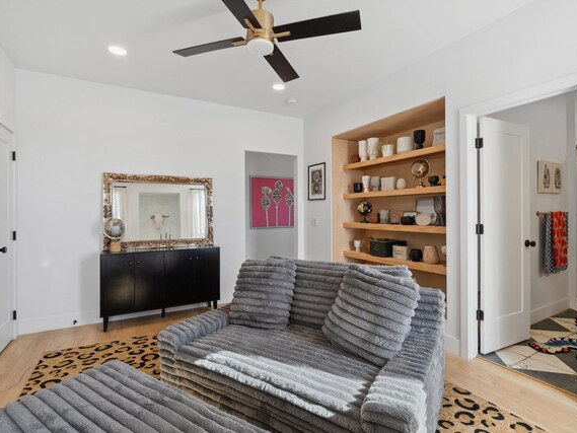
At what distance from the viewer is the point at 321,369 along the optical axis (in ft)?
5.33

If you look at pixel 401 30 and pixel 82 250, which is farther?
pixel 82 250

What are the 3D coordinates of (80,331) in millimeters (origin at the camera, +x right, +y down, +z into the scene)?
(-2201, 1214, 3407)

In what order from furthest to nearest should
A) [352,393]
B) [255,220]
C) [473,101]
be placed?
[255,220] → [473,101] → [352,393]

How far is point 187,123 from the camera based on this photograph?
164 inches

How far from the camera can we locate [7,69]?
3.06 m

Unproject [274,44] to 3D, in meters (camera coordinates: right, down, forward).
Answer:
(-0.09, -1.11, 2.07)

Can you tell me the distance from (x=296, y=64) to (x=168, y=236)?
8.16 ft

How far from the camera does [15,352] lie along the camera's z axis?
2892 mm

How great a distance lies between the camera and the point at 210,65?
3.20m

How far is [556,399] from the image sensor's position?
2107mm

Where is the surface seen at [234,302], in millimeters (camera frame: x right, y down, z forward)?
(-389, 625, 2326)

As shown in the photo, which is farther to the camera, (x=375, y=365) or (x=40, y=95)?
(x=40, y=95)

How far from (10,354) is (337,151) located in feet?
13.5

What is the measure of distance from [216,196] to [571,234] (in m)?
4.47

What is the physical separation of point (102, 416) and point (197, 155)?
3464 millimetres

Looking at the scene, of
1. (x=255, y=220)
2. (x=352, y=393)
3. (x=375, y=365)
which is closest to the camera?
(x=352, y=393)

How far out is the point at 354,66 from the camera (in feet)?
10.6

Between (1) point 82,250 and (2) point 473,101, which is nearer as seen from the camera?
(2) point 473,101

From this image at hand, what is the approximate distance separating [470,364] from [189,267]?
9.73 feet

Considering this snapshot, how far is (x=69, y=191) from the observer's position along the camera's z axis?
3.52 meters

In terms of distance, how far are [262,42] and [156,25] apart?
1142 mm

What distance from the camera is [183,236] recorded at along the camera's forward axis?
407cm
